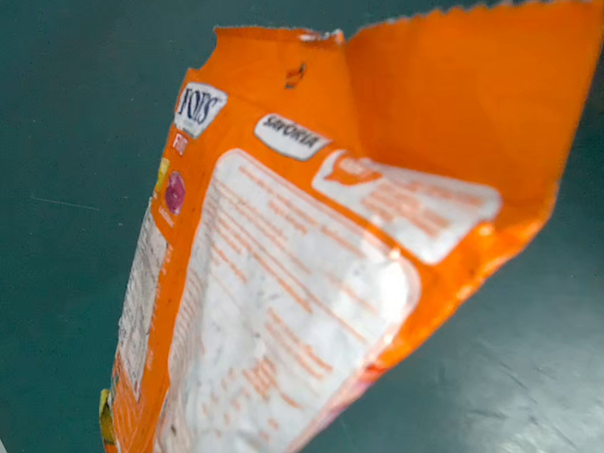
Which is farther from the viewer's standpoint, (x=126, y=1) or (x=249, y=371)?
(x=126, y=1)

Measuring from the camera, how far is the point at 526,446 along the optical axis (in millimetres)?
244

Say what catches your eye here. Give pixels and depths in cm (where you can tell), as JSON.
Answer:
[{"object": "green desk", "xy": [22, 93], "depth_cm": 24.0}, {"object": "orange candy bag", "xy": [311, 262]}]

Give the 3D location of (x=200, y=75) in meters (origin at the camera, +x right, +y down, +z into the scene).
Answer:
(-0.029, -0.040, 0.119)

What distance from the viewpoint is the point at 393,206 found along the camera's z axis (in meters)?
0.067

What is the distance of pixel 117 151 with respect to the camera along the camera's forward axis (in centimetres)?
24.0

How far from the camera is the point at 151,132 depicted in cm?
23.8

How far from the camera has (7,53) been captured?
23.9cm

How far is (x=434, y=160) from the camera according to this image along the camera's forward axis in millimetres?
68

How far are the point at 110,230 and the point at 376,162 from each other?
0.695 feet

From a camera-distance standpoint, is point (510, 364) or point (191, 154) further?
point (510, 364)

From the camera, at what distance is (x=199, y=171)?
0.332 feet

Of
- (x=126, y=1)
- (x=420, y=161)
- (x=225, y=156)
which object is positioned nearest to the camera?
(x=420, y=161)

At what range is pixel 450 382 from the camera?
243mm

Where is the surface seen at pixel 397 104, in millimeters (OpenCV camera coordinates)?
(13, -17, 70)

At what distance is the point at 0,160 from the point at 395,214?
0.278 metres

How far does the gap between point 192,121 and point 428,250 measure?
0.073 m

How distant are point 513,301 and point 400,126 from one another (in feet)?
0.644
